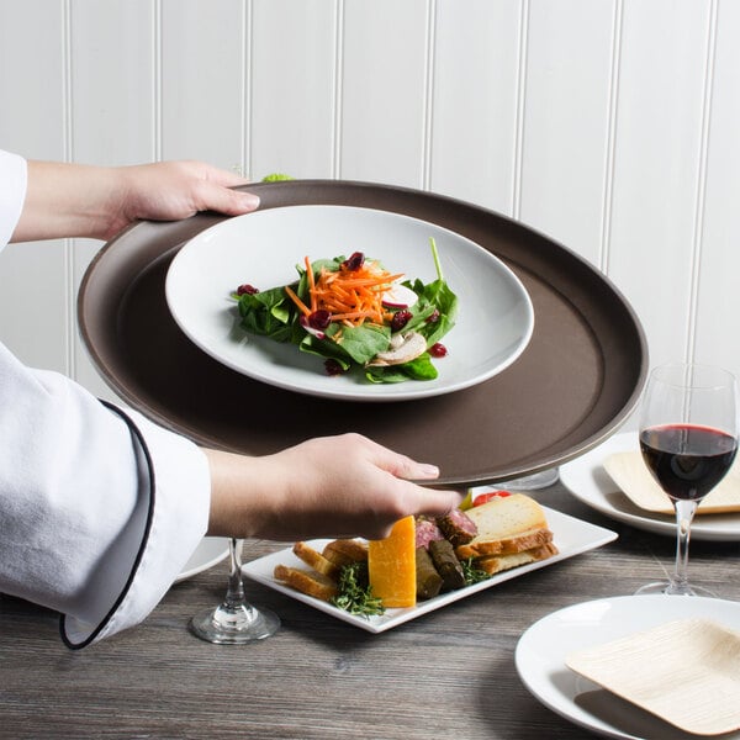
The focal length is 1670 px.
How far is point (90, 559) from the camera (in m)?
1.362
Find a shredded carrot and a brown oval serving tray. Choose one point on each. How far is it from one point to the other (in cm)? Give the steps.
Shredded carrot: at (348, 292), depth ~ 168.2 cm
Brown oval serving tray: at (438, 432), depth ~ 155.8 cm
Offset across the image ~ 16.1 cm
Depth offset = 168.2 - 155.8 = 12.4 cm
Distance = sqrt(offset across the image**2 + depth offset**2) = sqrt(16.1**2 + 12.4**2) = 20.3 cm
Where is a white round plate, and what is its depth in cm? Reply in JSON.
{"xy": [331, 238], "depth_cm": 181.2}
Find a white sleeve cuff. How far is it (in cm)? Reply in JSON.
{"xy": [149, 533], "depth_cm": 136.0}
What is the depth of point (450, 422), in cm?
157.3
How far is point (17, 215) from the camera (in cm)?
196.3
